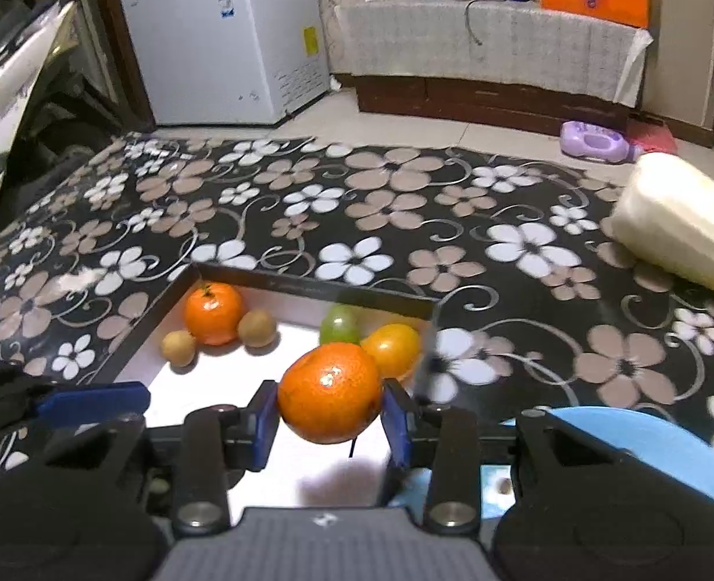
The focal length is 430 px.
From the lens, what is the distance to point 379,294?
25.1 cm

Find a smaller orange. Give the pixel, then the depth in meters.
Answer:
[393, 349], 0.233 meters

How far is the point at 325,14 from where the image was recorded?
1882 mm

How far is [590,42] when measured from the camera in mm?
1191

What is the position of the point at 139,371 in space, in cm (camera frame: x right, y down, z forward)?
(-14.1, 5.3, 25.2)

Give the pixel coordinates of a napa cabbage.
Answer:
[699,229]

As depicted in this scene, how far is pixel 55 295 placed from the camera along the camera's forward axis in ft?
1.150

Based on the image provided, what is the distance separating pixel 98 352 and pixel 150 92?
2156 mm

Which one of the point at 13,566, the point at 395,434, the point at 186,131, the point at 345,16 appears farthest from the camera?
the point at 186,131

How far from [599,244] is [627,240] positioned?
31mm

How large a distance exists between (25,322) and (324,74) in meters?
2.081

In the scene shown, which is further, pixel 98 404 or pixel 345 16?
pixel 345 16

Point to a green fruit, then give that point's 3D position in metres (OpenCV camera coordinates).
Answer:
(339,325), at (-0.010, 0.021, 0.253)

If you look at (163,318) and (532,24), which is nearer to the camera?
(163,318)

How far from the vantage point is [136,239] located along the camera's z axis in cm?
40.6

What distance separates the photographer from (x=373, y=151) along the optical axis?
0.487 meters

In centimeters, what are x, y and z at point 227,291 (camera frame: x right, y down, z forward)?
(-8.5, 0.1, 27.6)

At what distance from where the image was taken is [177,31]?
1.607 metres

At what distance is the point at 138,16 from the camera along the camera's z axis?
1.611 m

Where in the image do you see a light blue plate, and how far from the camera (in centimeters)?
[670,450], 16.4 centimeters

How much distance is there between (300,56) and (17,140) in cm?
136.3
